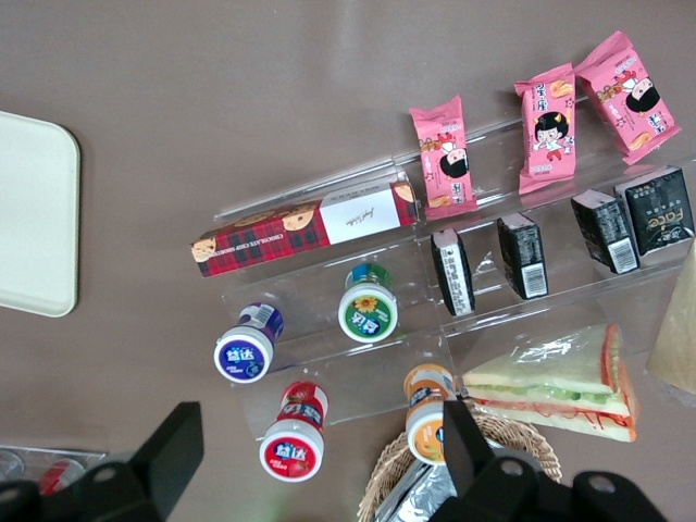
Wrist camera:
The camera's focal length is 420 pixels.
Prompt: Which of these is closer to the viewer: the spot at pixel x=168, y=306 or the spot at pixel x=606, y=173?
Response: spot at pixel x=606, y=173

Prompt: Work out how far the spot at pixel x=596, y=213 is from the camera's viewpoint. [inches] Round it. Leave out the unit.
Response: 15

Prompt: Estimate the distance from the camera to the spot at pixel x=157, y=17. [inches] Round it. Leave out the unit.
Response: 19

